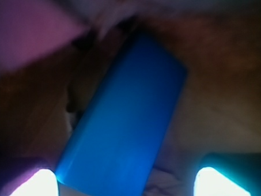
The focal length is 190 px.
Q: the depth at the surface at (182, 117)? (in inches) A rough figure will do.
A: 4 in
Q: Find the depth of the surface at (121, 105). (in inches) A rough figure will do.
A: 3 in
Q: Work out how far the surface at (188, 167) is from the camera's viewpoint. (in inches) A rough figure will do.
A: 4 in
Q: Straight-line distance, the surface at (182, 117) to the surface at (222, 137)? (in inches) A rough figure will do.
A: 1 in
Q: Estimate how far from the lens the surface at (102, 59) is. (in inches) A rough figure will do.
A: 4 in
